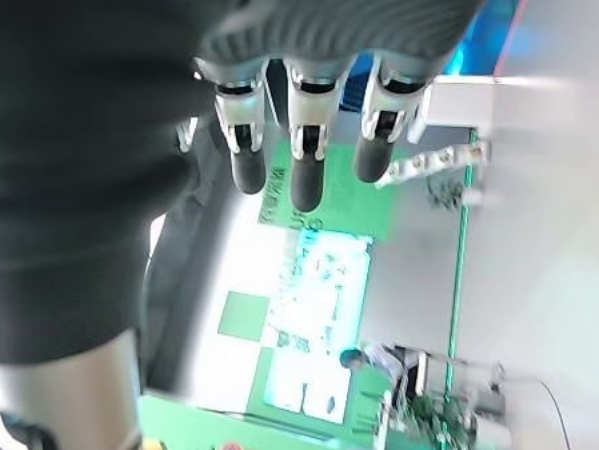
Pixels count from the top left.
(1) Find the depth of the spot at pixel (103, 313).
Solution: Maybe 2.4 in.
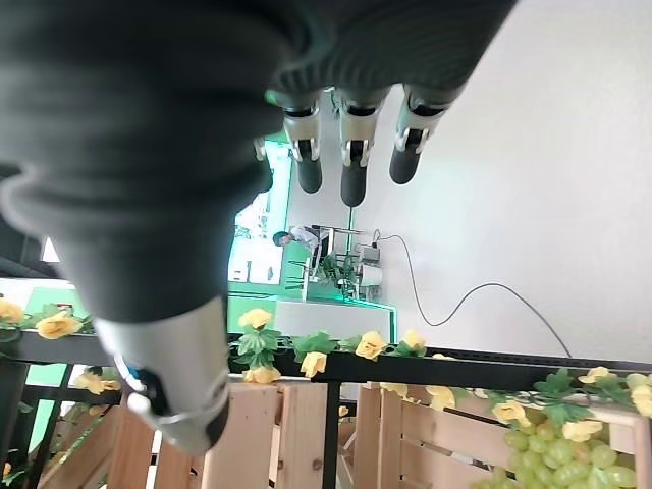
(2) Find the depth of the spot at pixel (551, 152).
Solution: Maybe 51.5 in.
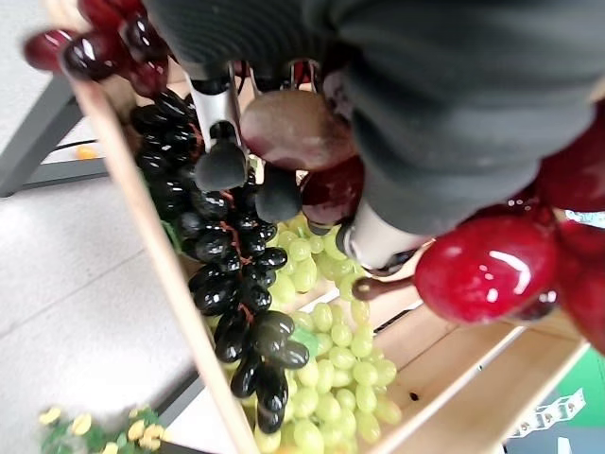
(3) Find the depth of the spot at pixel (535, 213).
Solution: Maybe 3.8 in.
